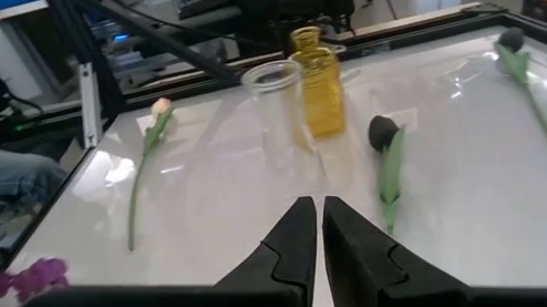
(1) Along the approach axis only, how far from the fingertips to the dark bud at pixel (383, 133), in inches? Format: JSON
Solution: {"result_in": 10.6}
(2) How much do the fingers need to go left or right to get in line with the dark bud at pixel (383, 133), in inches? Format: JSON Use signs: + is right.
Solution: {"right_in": 3.7}
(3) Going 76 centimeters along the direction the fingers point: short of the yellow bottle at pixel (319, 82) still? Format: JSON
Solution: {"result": false}
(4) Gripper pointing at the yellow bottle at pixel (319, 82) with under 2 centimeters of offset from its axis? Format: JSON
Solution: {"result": false}
